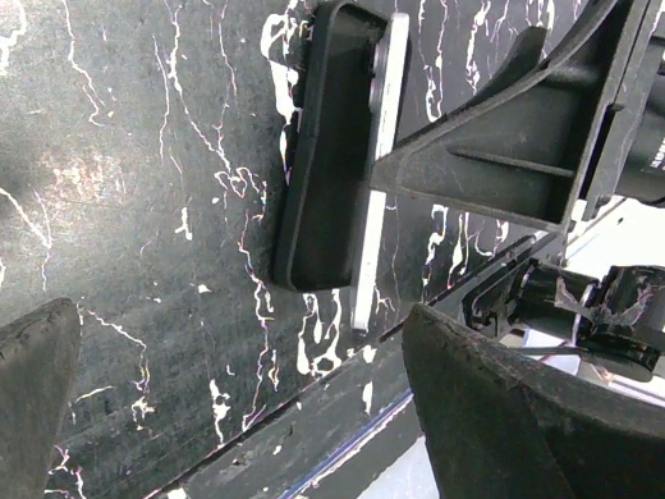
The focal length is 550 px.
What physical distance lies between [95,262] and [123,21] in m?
0.095

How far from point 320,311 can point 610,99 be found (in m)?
0.184

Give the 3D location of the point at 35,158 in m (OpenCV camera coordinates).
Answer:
(-0.106, -0.033, 0.184)

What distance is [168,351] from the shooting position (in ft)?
0.828

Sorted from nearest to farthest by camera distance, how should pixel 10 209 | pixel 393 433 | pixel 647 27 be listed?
1. pixel 10 209
2. pixel 647 27
3. pixel 393 433

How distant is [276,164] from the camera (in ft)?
0.914

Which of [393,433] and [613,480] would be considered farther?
[393,433]

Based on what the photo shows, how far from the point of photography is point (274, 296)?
302 millimetres

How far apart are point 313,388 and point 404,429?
0.135 m

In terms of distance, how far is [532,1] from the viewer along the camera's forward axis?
0.450 meters

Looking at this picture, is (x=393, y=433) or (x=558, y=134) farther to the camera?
(x=393, y=433)

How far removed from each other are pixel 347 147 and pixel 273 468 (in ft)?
0.658

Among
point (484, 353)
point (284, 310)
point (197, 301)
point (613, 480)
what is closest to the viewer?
point (613, 480)

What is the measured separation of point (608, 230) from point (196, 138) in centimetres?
65.9

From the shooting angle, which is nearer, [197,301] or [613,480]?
[613,480]

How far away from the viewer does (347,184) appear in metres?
0.319

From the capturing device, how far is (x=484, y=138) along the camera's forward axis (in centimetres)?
24.2

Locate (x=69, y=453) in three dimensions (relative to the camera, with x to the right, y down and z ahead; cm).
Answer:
(-11.3, 8.8, 22.4)

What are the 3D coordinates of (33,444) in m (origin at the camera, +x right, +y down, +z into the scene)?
(-0.063, 0.041, 0.109)

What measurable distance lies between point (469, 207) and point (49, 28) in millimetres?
178

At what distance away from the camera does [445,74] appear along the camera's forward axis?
1.243 feet

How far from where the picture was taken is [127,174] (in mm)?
215

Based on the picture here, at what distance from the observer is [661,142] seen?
0.257 m
